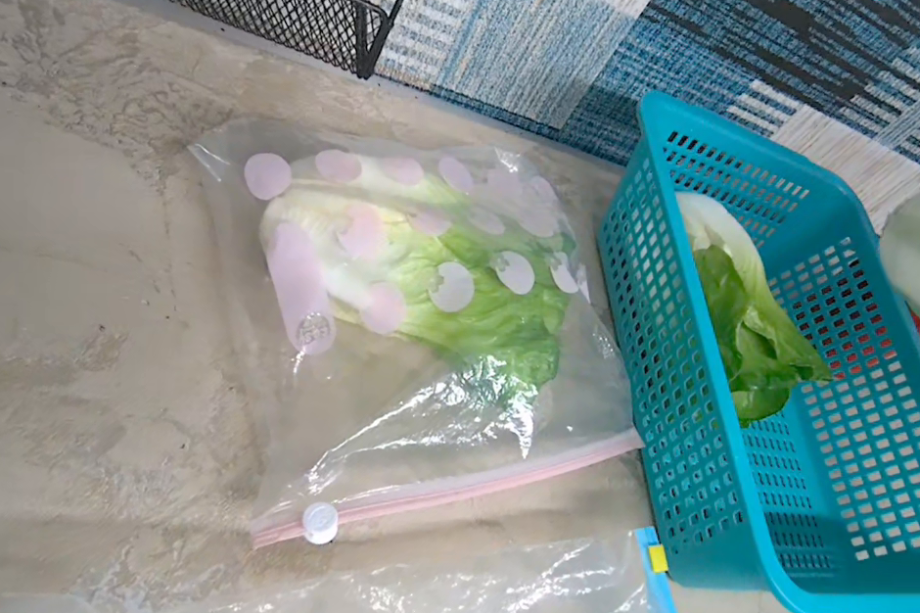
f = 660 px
I'm wondering whether the bag @ [425, 343] is less wide than 30 cm. (yes/no)
Yes
How far is the bag @ [425, 343] away from the blue basket @ [829, 505]? Report lengths in centimeters.
38.3 cm
